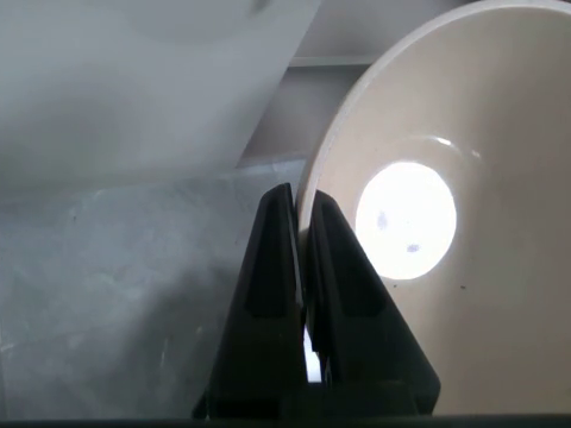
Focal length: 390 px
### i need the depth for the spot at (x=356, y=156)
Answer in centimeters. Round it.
Around 16 centimeters.

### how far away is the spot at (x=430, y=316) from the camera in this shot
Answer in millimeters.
Somewhere near 171 millimeters.

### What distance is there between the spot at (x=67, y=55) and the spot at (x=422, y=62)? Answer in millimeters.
Approximately 305 millimeters.

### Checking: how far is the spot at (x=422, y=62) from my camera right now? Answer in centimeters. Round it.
I'd estimate 13 centimeters.

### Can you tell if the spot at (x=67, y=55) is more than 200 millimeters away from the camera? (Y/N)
Y

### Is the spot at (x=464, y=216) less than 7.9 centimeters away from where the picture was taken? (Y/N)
N

